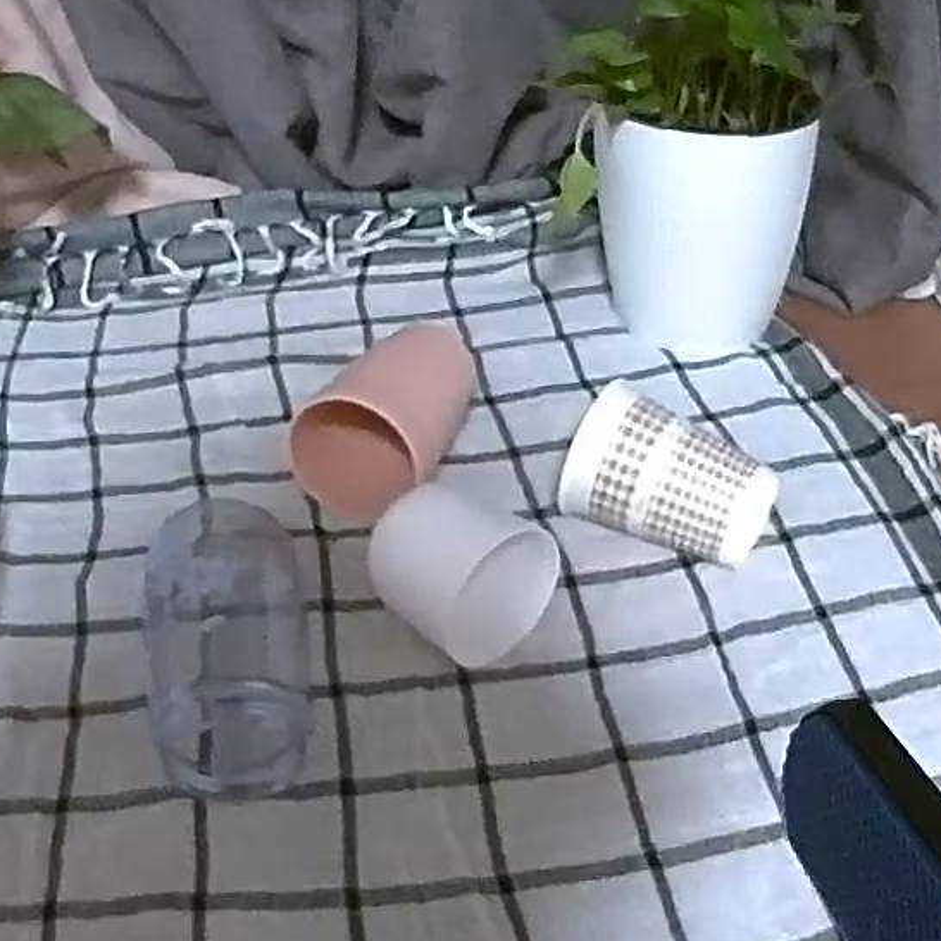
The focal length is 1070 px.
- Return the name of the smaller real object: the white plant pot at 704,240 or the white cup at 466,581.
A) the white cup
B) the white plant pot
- A)
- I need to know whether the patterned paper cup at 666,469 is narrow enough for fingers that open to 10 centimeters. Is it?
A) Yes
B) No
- A)
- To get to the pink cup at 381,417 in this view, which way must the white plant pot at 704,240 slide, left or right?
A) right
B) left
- B)
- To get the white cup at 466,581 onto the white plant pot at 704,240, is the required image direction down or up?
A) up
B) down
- A)
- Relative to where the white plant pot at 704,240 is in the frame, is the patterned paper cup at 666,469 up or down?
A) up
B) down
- B)
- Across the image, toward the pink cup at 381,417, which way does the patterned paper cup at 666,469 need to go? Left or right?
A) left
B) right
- A)
